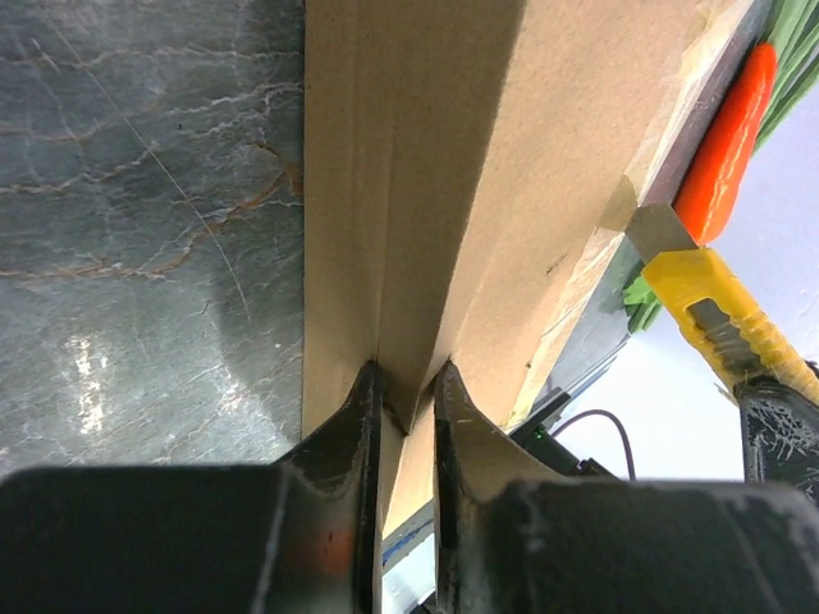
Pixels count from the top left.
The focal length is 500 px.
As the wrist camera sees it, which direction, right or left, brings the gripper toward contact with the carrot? right
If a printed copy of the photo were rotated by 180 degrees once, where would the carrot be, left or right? left
